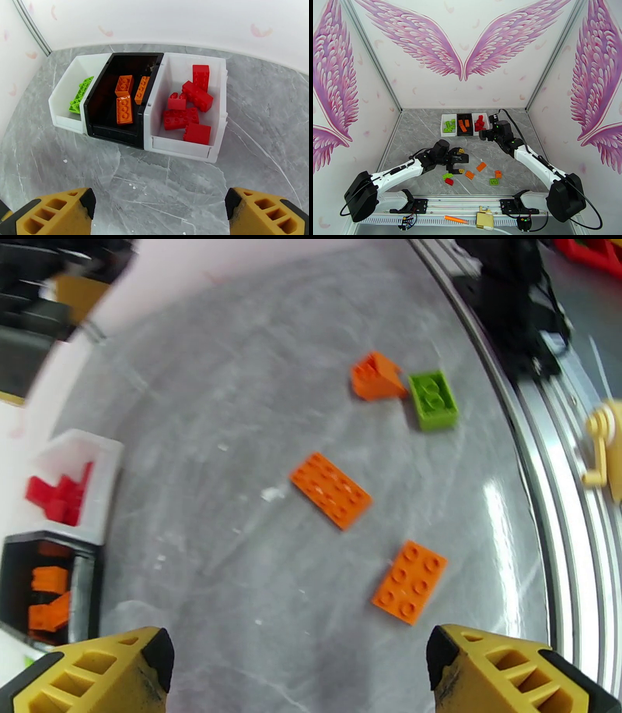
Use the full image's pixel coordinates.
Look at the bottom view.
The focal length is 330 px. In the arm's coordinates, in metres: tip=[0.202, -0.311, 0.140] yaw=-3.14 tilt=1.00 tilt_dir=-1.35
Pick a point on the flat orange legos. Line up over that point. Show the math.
Flat orange legos: at (330, 491)
Going straight down, the gripper lands at: (365, 642)
Gap right in the picture ≈ -0.018 m
Gap up in the picture ≈ 0.112 m
Picture right, in the arm's axes = (cos(yaw), sin(yaw)) = (cos(-3.14), sin(-3.14)) = (-1.000, -0.002)
Picture up, in the arm's axes = (-sin(yaw), cos(yaw)) = (0.002, -1.000)
Move = gap right × picture right + gap up × picture up = -0.018 × (-1.000, -0.002) + 0.112 × (0.002, -1.000) = (0.018, -0.112) m
Goal = tip + move = (0.202, -0.311) + (0.018, -0.112) = (0.220, -0.423) m
Length of the move = √(0.018² + (-0.112)²) = 0.113 m
Already lined up (within 0.02 m)? 0.113 ≥ 0.02, so no
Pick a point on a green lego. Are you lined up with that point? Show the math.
Green lego: at (433, 399)
Going straight down, the gripper lands at: (365, 642)
Gap right in the picture ≈ 0.074 m
Gap up in the picture ≈ 0.175 m
Picture right, in the arm's axes = (cos(yaw), sin(yaw)) = (cos(-3.14), sin(-3.14)) = (-1.000, -0.002)
Picture up, in the arm's axes = (-sin(yaw), cos(yaw)) = (0.002, -1.000)
Move = gap right × picture right + gap up × picture up = 0.074 × (-1.000, -0.002) + 0.175 × (0.002, -1.000) = (-0.074, -0.175) m
Goal = tip + move = (0.202, -0.311) + (-0.074, -0.175) = (0.128, -0.486) m
Length of the move = √((-0.074)² + (-0.175)²) = 0.190 m
Lined up (within 0.02 m)? 0.190 ≥ 0.02, so no
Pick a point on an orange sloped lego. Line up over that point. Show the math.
Orange sloped lego: at (377, 377)
Going straight down, the gripper lands at: (365, 642)
Gap right in the picture ≈ 0.030 m
Gap up in the picture ≈ 0.202 m
Picture right, in the arm's axes = (cos(yaw), sin(yaw)) = (cos(-3.14), sin(-3.14)) = (-1.000, -0.002)
Picture up, in the arm's axes = (-sin(yaw), cos(yaw)) = (0.002, -1.000)
Move = gap right × picture right + gap up × picture up = 0.030 × (-1.000, -0.002) + 0.202 × (0.002, -1.000) = (-0.030, -0.202) m
Goal = tip + move = (0.202, -0.311) + (-0.030, -0.202) = (0.172, -0.513) m
Length of the move = √((-0.030)² + (-0.202)²) = 0.204 m
Already lined up (within 0.02 m)? 0.204 ≥ 0.02, so no
